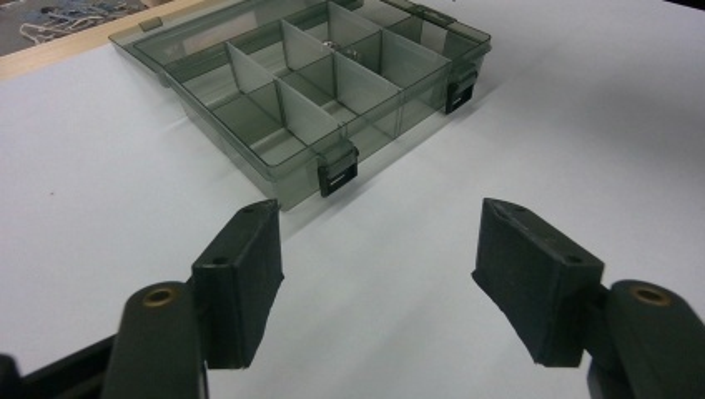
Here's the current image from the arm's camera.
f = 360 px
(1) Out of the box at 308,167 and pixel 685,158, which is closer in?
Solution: The box at 308,167.
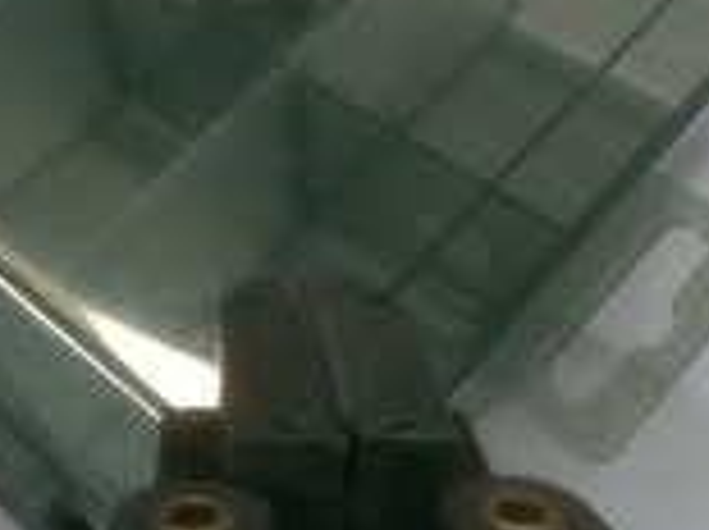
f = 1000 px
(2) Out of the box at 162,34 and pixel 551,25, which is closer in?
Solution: The box at 162,34.
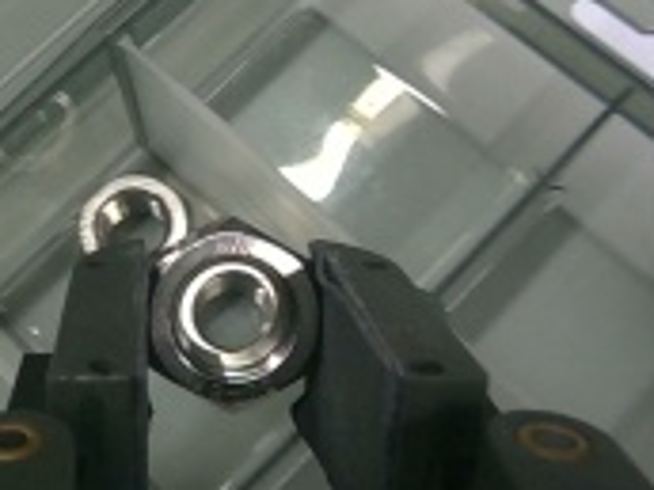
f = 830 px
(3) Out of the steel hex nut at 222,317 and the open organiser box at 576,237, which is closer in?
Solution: The steel hex nut.
